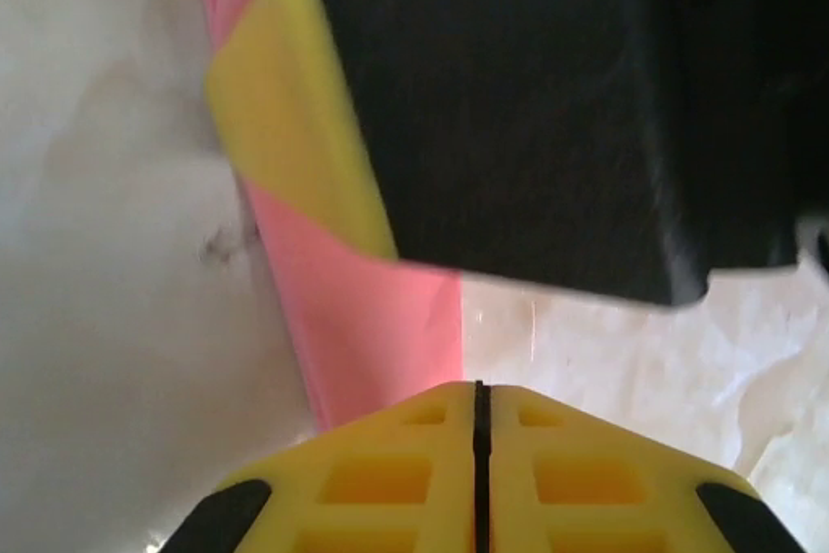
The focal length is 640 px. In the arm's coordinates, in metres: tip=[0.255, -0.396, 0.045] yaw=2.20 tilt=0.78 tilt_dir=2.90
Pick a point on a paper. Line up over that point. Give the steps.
Paper: at (368, 308)
Where the gripper would land: (404, 378)
Offset right in the picture ≈ -0.008 m
Offset up in the picture ≈ 0.013 m
Picture right, in the arm's axes = (cos(yaw), sin(yaw)) = (cos(2.20), sin(2.20)) = (-0.589, 0.808)
Picture up, in the arm's axes = (-sin(yaw), cos(yaw)) = (-0.808, -0.589)
Move = offset right × picture right + offset up × picture up = -0.008 × (-0.589, 0.808) + 0.013 × (-0.808, -0.589) = (-0.006, -0.014) m
New position = tip + move = (0.255, -0.396) + (-0.006, -0.014) = (0.249, -0.410) m
Distance to move = √((-0.006)² + (-0.014)²) = 0.015 m
Lined up to begin with (within 0.02 m)? 0.015 < 0.02, so yes
